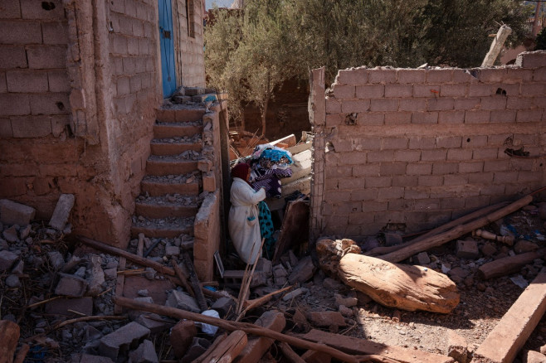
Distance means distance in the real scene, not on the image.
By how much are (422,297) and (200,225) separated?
2504 mm

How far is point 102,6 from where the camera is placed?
4527 mm

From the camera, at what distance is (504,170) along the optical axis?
6.25 meters

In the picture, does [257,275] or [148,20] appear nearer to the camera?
[257,275]

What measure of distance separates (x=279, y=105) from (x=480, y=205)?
1134 cm

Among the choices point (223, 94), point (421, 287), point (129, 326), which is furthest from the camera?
point (223, 94)

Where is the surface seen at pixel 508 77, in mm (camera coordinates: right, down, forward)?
(3159, -1398, 5895)

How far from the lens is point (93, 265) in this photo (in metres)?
4.32

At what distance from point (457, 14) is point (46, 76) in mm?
12131

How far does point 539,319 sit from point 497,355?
45.4 inches

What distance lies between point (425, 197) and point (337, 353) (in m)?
3.16

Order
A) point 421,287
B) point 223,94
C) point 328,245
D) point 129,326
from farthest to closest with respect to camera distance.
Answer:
point 223,94
point 328,245
point 421,287
point 129,326

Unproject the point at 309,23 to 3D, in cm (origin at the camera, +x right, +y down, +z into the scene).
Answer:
(111, -476, 1323)

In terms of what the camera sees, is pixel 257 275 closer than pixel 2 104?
No

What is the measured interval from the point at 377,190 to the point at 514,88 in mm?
2294

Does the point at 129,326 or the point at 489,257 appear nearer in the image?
the point at 129,326

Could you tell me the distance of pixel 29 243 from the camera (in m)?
4.21

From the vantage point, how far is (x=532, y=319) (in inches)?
171

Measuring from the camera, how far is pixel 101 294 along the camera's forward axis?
4.14 m

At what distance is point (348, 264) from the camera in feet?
16.9

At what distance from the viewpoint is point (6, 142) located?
4352 mm

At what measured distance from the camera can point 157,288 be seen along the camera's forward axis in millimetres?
4547

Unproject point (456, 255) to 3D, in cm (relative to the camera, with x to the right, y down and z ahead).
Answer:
(244, 99, 582)
